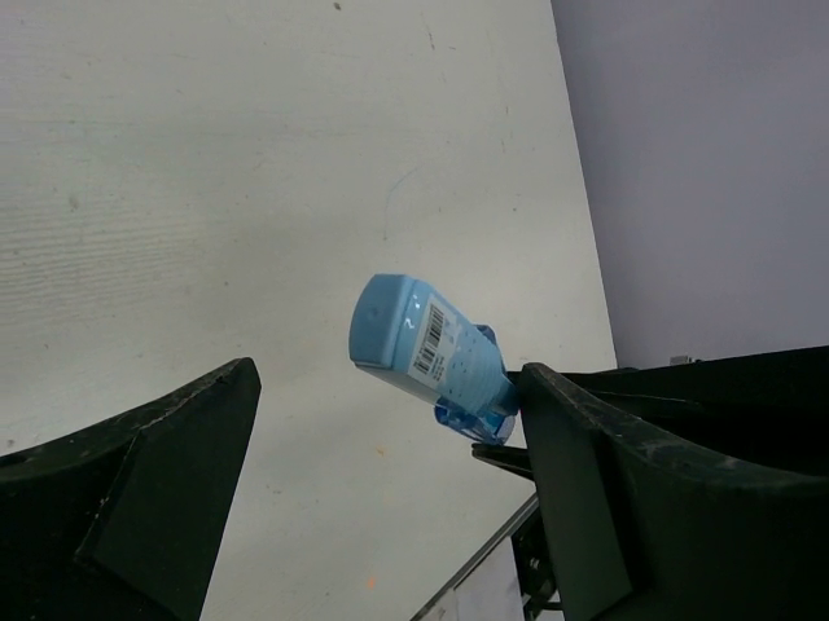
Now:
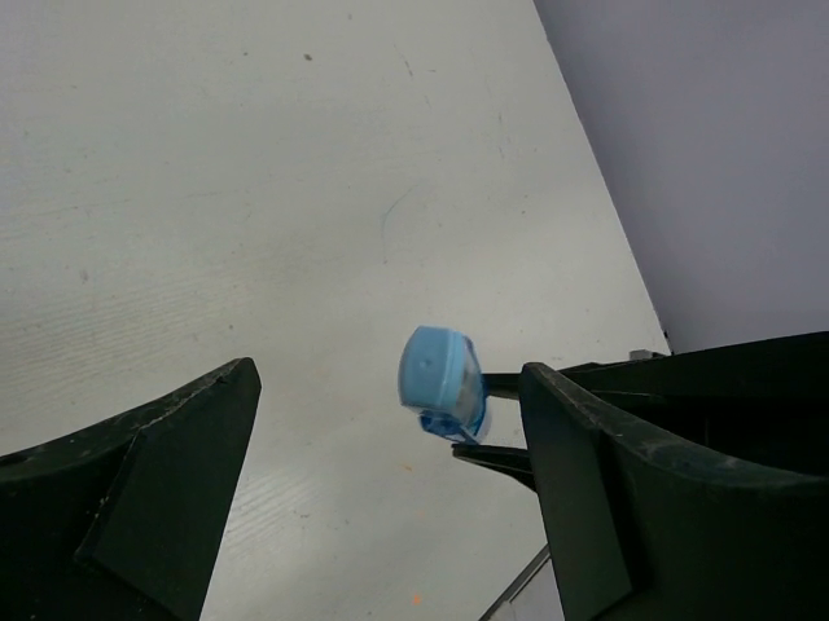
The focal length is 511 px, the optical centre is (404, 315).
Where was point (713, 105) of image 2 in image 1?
[699, 139]
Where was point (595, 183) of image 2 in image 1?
[579, 192]
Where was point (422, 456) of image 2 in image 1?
[395, 441]
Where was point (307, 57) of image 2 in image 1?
[336, 6]
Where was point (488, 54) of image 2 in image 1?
[505, 44]
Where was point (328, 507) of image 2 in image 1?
[301, 485]
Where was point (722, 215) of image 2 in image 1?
[687, 244]
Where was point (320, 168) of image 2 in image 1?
[335, 129]
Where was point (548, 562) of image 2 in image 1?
[492, 553]
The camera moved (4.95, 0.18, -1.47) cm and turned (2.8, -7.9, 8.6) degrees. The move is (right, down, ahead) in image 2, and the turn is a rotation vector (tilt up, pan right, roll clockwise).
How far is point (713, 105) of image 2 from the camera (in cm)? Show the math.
In image 1: (699, 139)
Lens distortion: small
Corrected for the turn = (699, 139) rotated by (-2.8, 7.9, -8.6) degrees = (763, 101)
Parallax in x = 763 - 713 = 50 px
Pixels from centre = 763 - 404 = 359 px
Depth = (focal length * move right - pixels from centre * move ahead) / parallax = (511 * 4.95 - 359 * (-1.47)) / 50 = (2529.45 - (-527.73)) / 50 = 3057.18 / 50 = 61.1 cm
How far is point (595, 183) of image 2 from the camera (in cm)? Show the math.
In image 1: (579, 192)
Lens distortion: small
Corrected for the turn = (579, 192) rotated by (-2.8, 7.9, -8.6) degrees = (639, 181)
Parallax in x = 639 - 595 = 44 px
Pixels from centre = 639 - 404 = 235 px
Depth = (focal length * move right - pixels from centre * move ahead) / parallax = (511 * 4.95 - 235 * (-1.47)) / 44 = (2529.45 - (-345.45)) / 44 = 2874.9 / 44 = 65.3 cm
